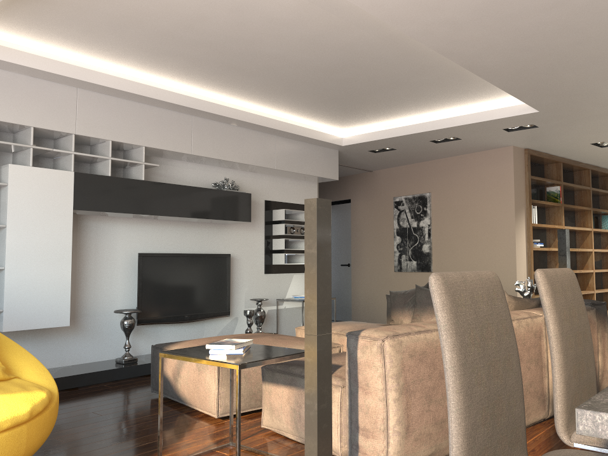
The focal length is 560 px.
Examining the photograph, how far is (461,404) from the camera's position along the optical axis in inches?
49.7

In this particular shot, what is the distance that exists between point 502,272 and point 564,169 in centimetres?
240

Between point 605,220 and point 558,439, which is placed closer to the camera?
point 558,439

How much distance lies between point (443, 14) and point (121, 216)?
366 centimetres

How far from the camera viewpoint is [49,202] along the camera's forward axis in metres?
4.79

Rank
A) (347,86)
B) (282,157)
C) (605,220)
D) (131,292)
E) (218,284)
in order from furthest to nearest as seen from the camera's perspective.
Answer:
(605,220) → (282,157) → (218,284) → (131,292) → (347,86)

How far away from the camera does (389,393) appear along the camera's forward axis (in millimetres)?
2516

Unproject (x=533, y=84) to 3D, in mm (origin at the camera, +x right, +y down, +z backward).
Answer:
(1949, -1222, -4566)

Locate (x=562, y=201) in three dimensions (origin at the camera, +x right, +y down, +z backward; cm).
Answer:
(370, -39, -766)

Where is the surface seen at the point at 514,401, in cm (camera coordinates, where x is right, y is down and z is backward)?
(57, 47, -146)

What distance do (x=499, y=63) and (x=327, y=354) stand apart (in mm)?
2831

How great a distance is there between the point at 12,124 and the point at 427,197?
5338mm

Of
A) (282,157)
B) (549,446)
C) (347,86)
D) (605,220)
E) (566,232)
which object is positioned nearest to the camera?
(549,446)

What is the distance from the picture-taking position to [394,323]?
503 cm

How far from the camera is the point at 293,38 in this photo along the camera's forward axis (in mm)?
4245

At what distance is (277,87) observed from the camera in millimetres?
5433

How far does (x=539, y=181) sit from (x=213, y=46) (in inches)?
197

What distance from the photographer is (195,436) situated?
3329 mm

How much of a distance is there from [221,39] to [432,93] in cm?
223

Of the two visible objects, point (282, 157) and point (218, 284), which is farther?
point (282, 157)

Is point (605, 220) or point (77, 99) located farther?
point (605, 220)

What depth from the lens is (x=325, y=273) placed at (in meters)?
2.41

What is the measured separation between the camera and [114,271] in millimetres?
5560
